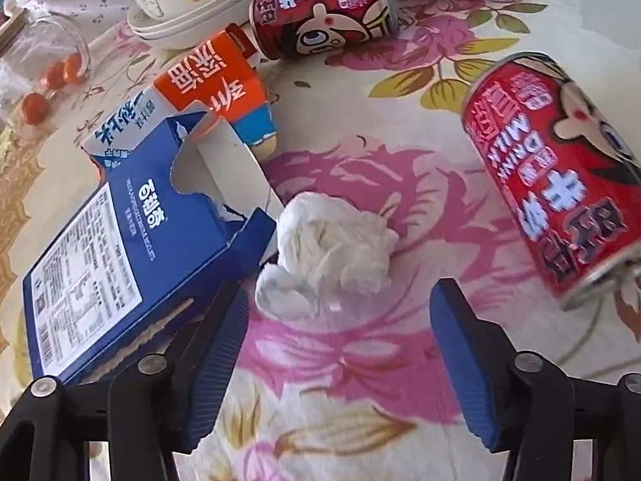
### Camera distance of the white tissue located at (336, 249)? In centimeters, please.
13.3

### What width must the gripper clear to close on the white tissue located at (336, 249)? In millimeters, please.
39

